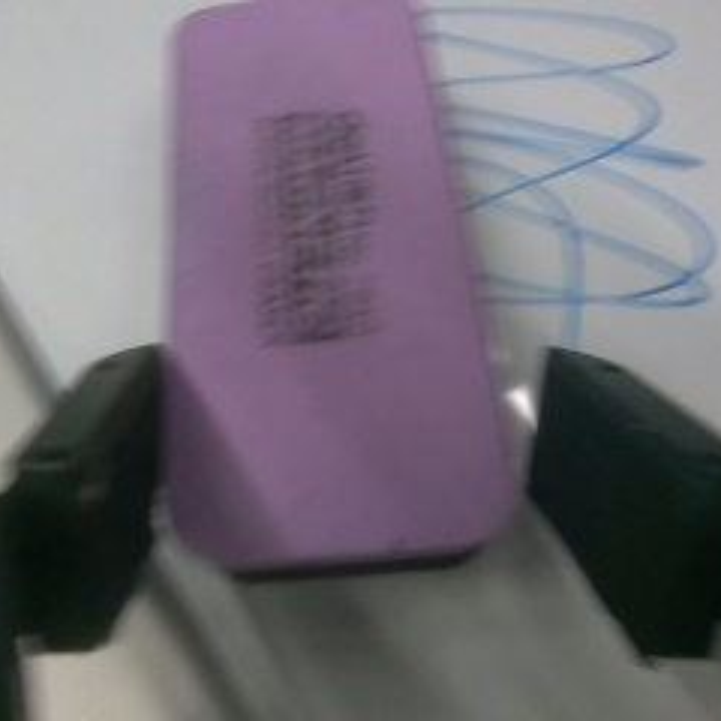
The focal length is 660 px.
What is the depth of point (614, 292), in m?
0.13
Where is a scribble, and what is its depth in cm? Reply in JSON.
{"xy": [518, 151], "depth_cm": 14.9}
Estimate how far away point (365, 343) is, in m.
0.09
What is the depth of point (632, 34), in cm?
15.9
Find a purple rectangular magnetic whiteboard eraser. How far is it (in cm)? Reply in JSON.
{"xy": [340, 464], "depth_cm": 8.7}
